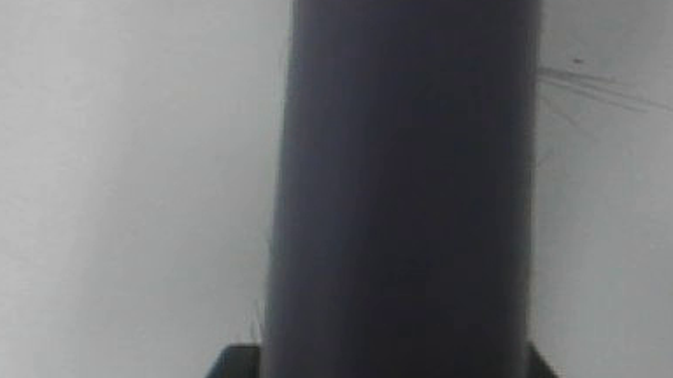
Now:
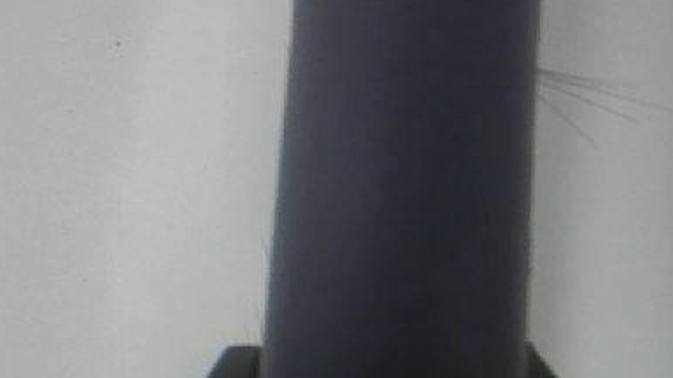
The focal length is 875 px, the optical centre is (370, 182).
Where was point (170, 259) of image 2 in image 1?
[622, 322]
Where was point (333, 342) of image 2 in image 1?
moved
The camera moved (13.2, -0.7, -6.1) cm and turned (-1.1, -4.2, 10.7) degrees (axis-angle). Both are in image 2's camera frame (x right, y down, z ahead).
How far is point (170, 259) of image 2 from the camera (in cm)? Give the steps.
In image 1: (622, 322)
Lens distortion: small
Without the rotation = (622, 322) rotated by (1.1, 4.2, -10.7) degrees = (713, 252)
Parallax in x = 713 - 170 = 543 px
Pixels from centre = 713 - 370 = 343 px
Depth = (focal length · move right - pixels from centre · move ahead) / parallax = (875 · 13.2 - 343 · (-6.1)) / 543 = (11550 - (-2092.3)) / 543 = 13642.3 / 543 = 25.1 cm
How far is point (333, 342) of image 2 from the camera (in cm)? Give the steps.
In image 1: it moved, so can't triangulate
Estimated depth ≈ 9.3 cm
